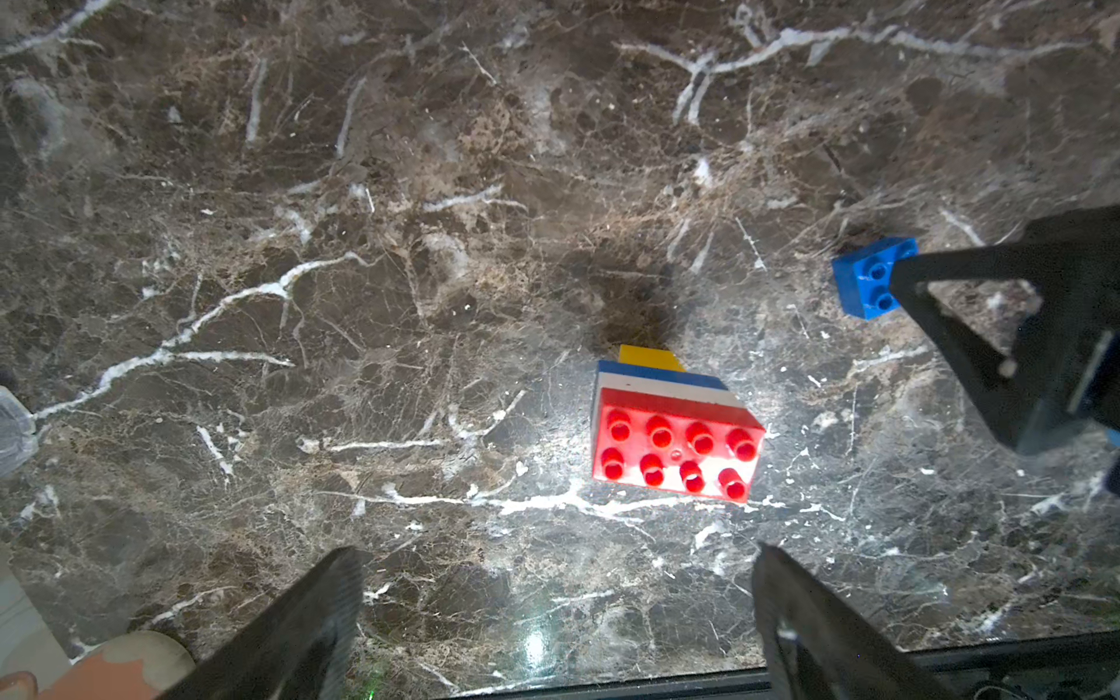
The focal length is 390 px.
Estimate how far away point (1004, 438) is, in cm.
13.1
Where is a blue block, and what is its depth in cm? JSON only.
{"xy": [861, 270], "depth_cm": 20.8}
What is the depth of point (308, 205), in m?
0.234
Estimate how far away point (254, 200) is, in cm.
23.5
